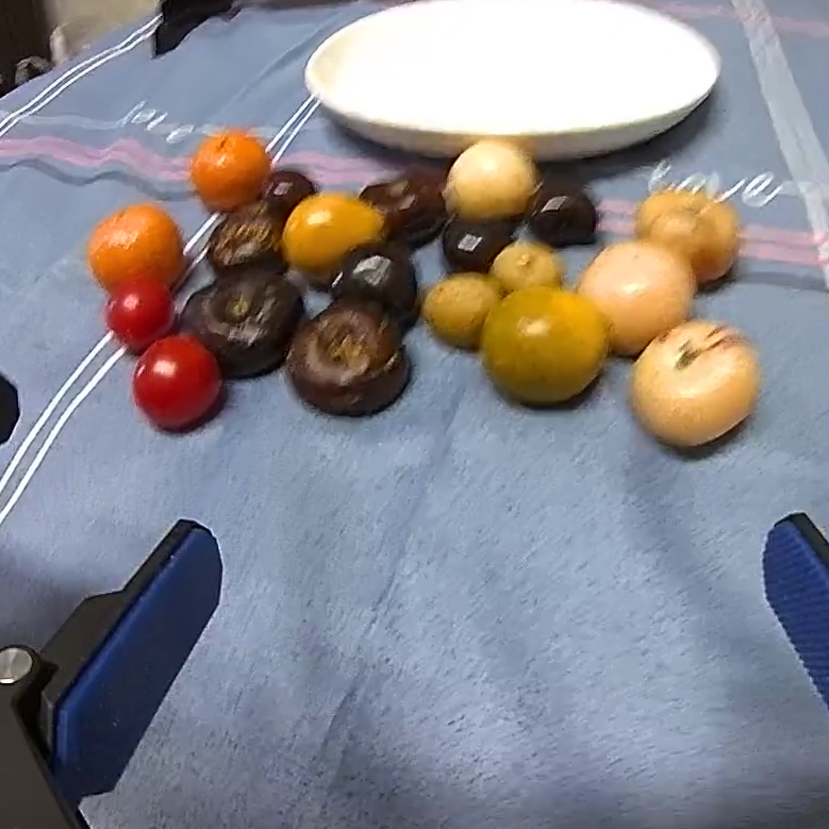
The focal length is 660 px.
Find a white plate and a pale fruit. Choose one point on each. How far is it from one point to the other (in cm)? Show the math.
White plate: pixel (570, 76), depth: about 41.0 cm
Pale fruit: pixel (695, 378), depth: about 18.9 cm
Gap in the image plane: about 18.6 cm
Depth gap = 41.0 - 18.9 = 22.1 cm
Straight-line distance = sqrt(gap in the image plane^2 + depth gap^2) = sqrt(18.6^2 + 22.1^2) = 28.9 cm
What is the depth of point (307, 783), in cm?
12.7
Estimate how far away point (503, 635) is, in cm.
15.7
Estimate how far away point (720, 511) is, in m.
0.18
